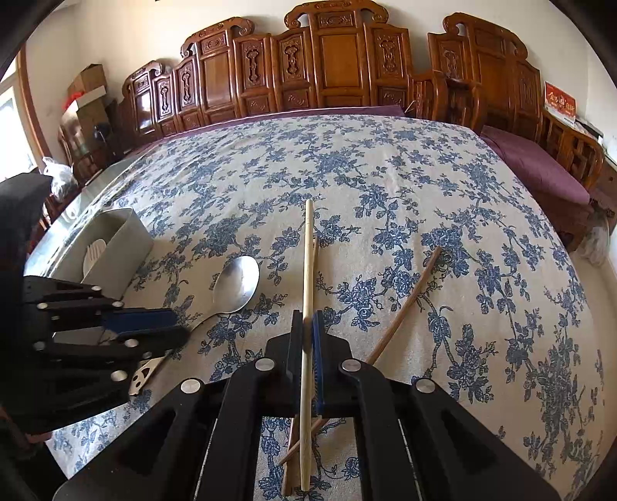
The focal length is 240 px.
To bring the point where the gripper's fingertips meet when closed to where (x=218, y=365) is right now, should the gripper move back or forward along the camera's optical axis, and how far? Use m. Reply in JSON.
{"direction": "forward", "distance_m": 0.020}

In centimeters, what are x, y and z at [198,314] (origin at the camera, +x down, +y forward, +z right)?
(4.5, 18.0, -9.1)

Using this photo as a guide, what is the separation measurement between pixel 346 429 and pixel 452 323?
0.104 metres

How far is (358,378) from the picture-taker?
72mm

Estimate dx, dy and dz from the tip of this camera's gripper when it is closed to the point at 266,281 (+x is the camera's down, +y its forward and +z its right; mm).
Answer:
(-19, 67, -35)

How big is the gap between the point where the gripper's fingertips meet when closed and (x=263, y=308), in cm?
6.0

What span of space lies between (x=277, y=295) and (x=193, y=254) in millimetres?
112

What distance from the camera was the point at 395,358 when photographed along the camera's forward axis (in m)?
0.138

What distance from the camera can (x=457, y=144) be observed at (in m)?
0.354

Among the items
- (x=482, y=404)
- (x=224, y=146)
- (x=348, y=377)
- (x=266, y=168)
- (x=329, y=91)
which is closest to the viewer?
(x=348, y=377)

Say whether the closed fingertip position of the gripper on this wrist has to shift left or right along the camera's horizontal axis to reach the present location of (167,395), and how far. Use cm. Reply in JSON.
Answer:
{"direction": "left", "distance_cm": 4.6}

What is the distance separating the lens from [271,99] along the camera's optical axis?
1040 mm

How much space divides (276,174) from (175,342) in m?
0.256

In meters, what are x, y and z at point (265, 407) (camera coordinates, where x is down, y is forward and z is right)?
(0.047, 0.065, -0.013)

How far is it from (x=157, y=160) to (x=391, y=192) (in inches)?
23.61

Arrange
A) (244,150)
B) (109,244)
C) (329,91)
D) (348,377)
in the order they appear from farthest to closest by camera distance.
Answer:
(329,91), (244,150), (109,244), (348,377)

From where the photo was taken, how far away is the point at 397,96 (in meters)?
0.882

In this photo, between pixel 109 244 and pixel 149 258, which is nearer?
pixel 109 244

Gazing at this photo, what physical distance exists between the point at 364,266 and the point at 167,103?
5.691 feet

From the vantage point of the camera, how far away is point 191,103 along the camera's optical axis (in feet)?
3.675

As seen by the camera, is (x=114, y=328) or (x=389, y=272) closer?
(x=114, y=328)

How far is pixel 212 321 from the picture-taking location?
17.6cm

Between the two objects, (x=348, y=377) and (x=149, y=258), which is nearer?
(x=348, y=377)

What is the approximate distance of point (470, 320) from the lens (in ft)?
0.473

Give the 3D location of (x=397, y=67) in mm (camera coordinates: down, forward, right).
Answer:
(-917, 789, 427)

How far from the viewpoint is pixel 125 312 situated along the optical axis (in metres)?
0.125
